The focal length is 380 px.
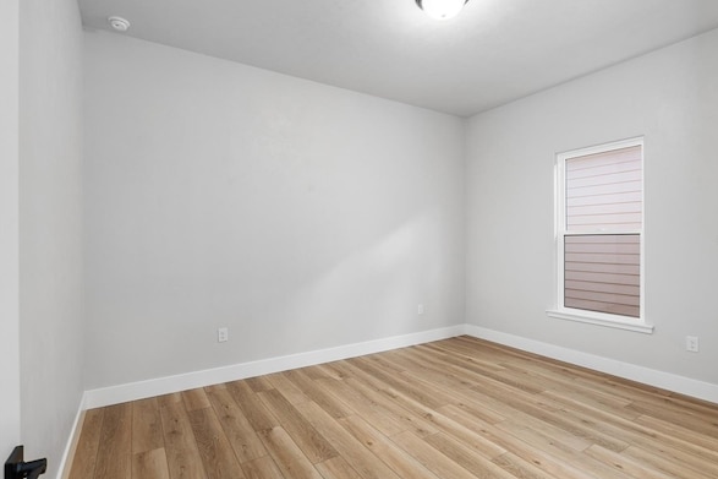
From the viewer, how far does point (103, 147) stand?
2981 millimetres

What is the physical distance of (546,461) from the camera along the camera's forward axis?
2.16 meters

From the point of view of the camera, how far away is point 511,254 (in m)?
4.50

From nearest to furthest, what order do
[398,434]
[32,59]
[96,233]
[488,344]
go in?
1. [32,59]
2. [398,434]
3. [96,233]
4. [488,344]

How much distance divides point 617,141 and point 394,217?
7.63 feet

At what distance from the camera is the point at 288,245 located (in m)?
3.78

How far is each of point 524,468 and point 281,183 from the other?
9.75 feet

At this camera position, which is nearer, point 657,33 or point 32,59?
point 32,59

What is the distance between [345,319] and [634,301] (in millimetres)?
2783

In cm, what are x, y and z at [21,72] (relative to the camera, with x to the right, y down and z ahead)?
(-111, -55, 129)

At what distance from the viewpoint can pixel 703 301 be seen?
297cm

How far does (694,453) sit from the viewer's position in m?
2.20

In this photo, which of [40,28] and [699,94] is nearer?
[40,28]

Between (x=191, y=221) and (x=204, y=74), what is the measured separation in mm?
1291

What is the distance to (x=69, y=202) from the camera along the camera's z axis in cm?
227

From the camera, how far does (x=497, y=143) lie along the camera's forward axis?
15.3 feet

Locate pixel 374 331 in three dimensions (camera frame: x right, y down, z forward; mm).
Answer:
(184, 1041, 4331)

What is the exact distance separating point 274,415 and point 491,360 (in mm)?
2321

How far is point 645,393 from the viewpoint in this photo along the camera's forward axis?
308 centimetres

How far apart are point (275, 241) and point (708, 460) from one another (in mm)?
3451

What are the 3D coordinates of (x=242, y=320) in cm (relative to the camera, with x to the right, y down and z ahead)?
(-106, 74, 353)

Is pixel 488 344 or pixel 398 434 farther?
pixel 488 344

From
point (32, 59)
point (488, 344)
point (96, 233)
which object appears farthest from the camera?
point (488, 344)
